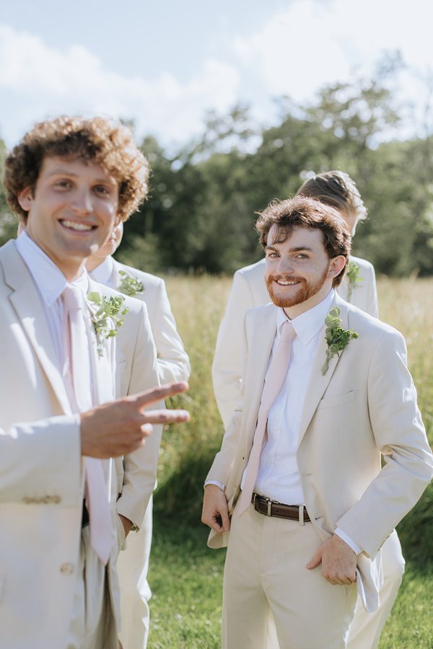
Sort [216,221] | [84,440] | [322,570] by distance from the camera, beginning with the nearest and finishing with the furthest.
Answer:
[84,440]
[322,570]
[216,221]

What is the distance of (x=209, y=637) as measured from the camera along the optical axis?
15.2 ft

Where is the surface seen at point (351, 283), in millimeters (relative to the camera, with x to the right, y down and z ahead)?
(872, -269, 4430)

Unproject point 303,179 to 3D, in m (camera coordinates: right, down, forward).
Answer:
(4.47, -7.47, 35.12)

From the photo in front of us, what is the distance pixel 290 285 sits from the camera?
303cm

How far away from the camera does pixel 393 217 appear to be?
3700 cm

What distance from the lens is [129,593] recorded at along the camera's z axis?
3.90 m

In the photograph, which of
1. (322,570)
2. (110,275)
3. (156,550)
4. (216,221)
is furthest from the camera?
(216,221)

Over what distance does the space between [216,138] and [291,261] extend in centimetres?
4107

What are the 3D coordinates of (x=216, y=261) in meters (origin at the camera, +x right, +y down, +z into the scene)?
(0.02, -3.45, 37.31)

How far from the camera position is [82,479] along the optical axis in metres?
1.99

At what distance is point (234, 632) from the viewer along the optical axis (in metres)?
3.08

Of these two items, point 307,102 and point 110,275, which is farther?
point 307,102

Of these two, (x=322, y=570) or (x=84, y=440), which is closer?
(x=84, y=440)

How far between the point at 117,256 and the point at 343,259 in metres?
31.1

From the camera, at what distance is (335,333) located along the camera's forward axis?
2893mm

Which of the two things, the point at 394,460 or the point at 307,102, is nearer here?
the point at 394,460

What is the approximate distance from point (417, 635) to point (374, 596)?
86.1 inches

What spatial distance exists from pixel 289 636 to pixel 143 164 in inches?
77.7

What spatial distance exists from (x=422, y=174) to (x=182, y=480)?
123 ft

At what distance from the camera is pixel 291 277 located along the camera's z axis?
3020 millimetres

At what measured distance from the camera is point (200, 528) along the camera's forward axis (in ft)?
21.7

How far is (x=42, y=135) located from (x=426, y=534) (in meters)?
5.04
